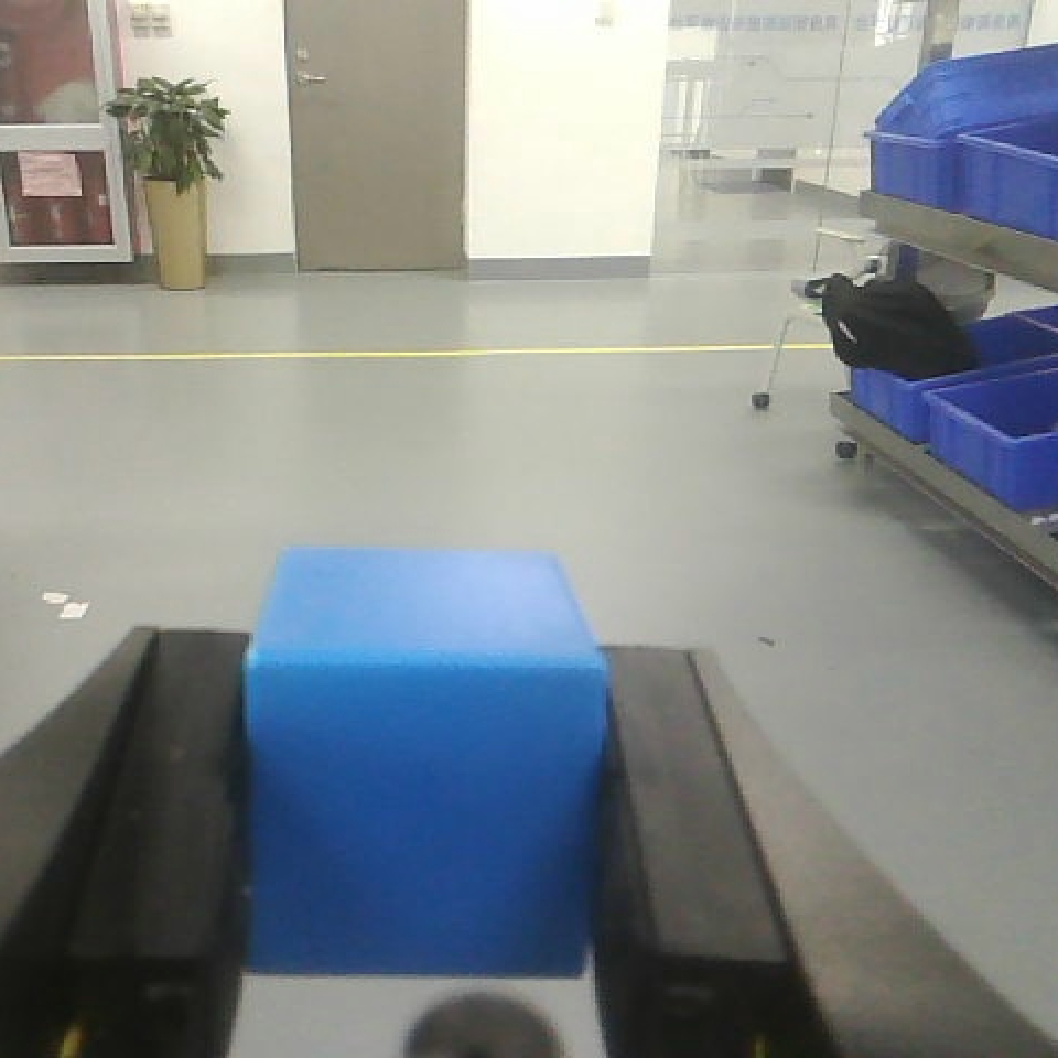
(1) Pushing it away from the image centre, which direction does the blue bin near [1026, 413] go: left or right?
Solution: Right
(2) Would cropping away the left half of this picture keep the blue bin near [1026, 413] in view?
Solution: Yes
